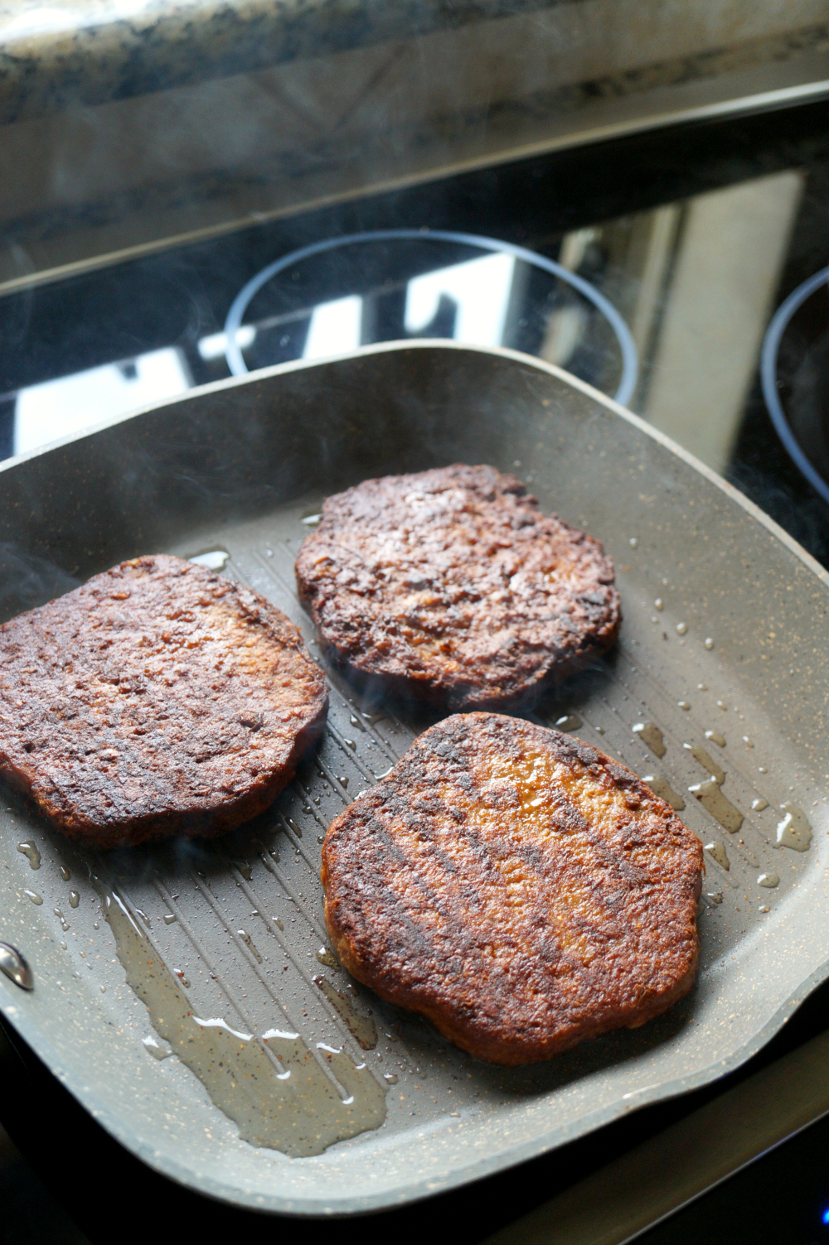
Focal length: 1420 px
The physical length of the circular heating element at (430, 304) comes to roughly 6 inches.
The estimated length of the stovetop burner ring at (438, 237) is 6 inches.
